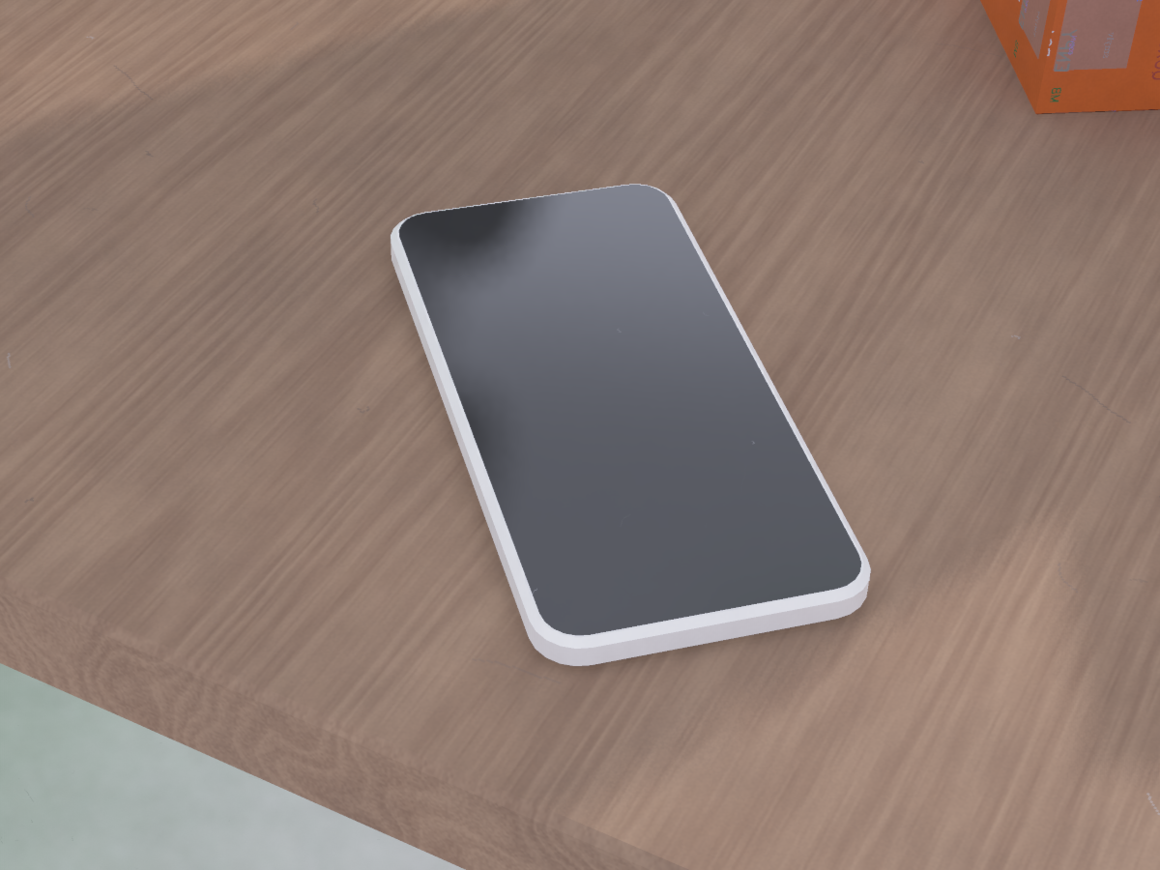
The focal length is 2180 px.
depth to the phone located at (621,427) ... 47 centimetres.
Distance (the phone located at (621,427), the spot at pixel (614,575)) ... 4 centimetres.
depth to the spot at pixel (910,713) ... 42 centimetres.
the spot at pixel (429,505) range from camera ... 46 centimetres.
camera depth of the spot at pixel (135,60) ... 59 centimetres.
